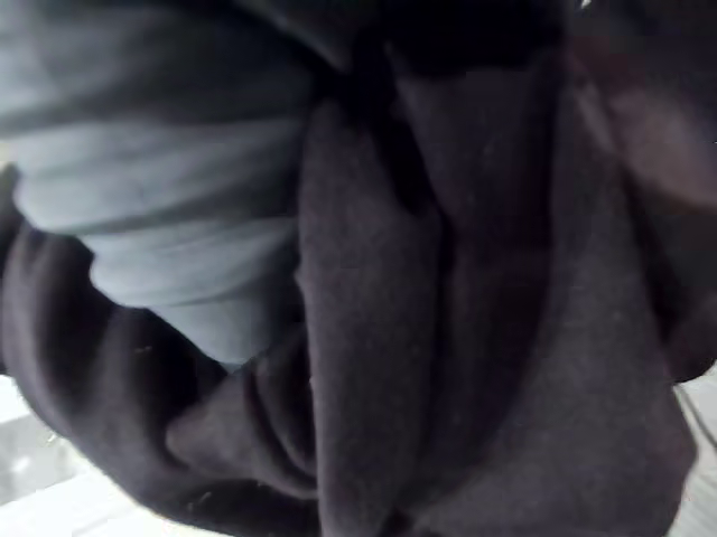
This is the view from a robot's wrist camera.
**Guess how far the spot at x=632, y=392 is from the lens. A rough figure will do.**
Close to 6 cm.

**Guess how far the spot at x=15, y=176 is from the lens. A rough figure will do.**
Close to 8 cm.

**Guess how far the spot at x=560, y=386 is from the lens. A rough figure will do.**
Close to 6 cm.

**Guess how far the spot at x=596, y=130 is from the lens. A rough figure will do.**
Close to 6 cm.

